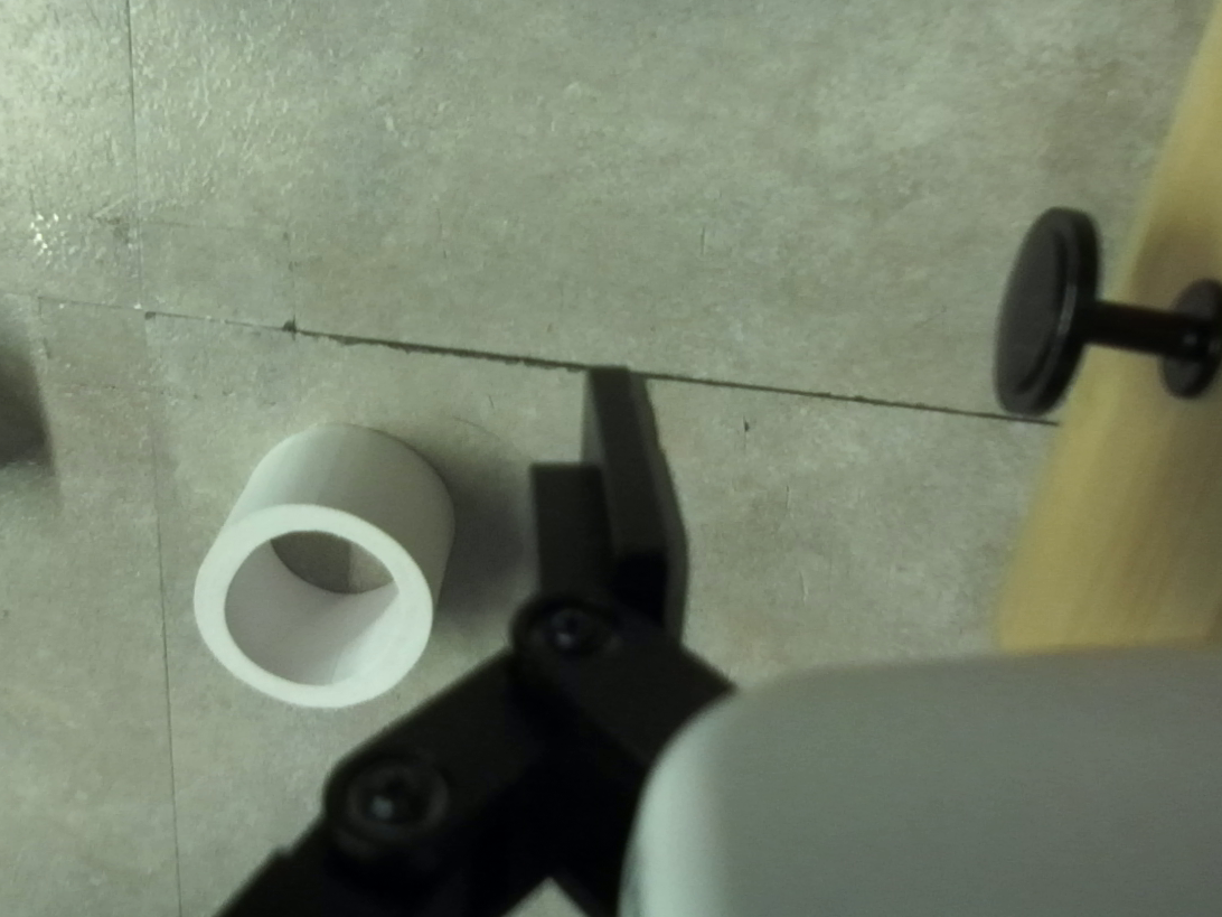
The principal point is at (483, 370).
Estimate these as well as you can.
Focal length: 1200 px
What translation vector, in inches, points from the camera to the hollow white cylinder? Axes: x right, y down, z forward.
[-1.9, 3.0, 13.1]

